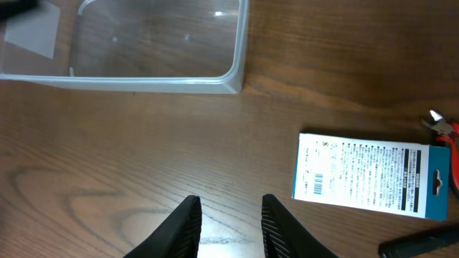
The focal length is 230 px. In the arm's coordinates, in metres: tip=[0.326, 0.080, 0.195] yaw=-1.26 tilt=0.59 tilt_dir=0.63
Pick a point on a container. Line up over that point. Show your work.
Container: at (163, 46)
Spot straight below the gripper: (261, 176)
Offset right in the image ≈ -0.141 m
Offset up in the image ≈ 0.186 m
Image right, in the arm's axes = (cos(yaw), sin(yaw)) = (cos(-1.26), sin(-1.26)) = (0.306, -0.952)
Image up, in the arm's axes = (-sin(yaw), cos(yaw)) = (0.952, 0.306)
Move = offset right * image right + offset up * image up = -0.141 * (0.306, -0.952) + 0.186 * (0.952, 0.306) = (0.134, 0.191) m
New position = tip + move = (0.326, 0.080) + (0.134, 0.191) = (0.460, 0.271) m
Length of the move = sqrt(0.134^2 + 0.191^2) = 0.233 m
Already lined up (within 0.02 m)? 0.233 >= 0.02, so no
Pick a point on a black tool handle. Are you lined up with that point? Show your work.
Black tool handle: at (421, 243)
Spot straight below the gripper: (261, 176)
Offset right in the image ≈ 0.169 m
Offset up in the image ≈ -0.066 m
Image right, in the arm's axes = (cos(yaw), sin(yaw)) = (cos(-1.26), sin(-1.26)) = (0.306, -0.952)
Image up, in the arm's axes = (-sin(yaw), cos(yaw)) = (0.952, 0.306)
Move = offset right * image right + offset up * image up = 0.169 * (0.306, -0.952) + (-0.066) * (0.952, 0.306) = (-0.011, -0.181) m
New position = tip + move = (0.326, 0.080) + (-0.011, -0.181) = (0.315, -0.101) m
Length of the move = sqrt((-0.011)^2 + (-0.181)^2) = 0.181 m
Lined up (within 0.02 m)? 0.181 >= 0.02, so no
